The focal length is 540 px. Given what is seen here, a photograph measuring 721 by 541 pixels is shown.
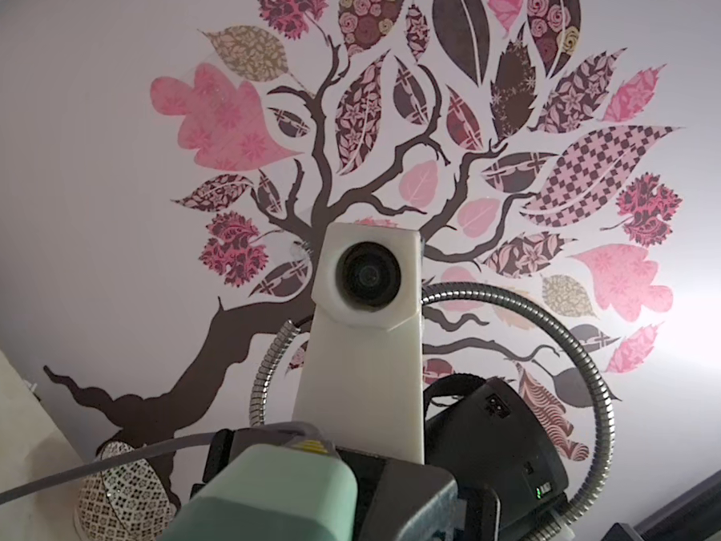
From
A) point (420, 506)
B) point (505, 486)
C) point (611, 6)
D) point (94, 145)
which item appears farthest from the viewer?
point (611, 6)

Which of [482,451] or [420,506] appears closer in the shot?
[420,506]

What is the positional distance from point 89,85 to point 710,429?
3.016 feet

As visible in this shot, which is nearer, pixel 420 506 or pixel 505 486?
pixel 420 506

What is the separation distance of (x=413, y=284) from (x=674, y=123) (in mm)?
687

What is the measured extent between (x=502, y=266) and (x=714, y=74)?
0.336 metres

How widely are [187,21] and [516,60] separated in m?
0.399

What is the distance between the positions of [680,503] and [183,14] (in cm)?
88.8

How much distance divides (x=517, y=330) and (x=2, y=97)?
27.36 inches

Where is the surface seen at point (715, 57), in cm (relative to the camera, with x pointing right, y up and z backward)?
(42.9, 24.3, -73.4)

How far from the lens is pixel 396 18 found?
0.670 m

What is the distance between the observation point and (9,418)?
50.3 cm

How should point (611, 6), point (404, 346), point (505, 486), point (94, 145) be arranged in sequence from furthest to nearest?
point (611, 6) > point (94, 145) > point (505, 486) > point (404, 346)

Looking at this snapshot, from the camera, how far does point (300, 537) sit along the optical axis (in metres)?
0.073

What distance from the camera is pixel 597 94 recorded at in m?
0.717

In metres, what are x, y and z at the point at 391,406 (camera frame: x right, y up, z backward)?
(0.010, -0.045, -0.190)

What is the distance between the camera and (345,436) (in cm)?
19.2

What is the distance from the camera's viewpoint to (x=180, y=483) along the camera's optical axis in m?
0.675

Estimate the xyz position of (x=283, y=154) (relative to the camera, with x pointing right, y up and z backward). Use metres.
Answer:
(-0.099, 0.132, -0.660)

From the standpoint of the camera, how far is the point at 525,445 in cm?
24.7

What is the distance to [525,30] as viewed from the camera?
69.6cm

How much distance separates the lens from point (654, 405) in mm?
780

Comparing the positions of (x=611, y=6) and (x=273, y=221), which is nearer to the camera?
(x=273, y=221)
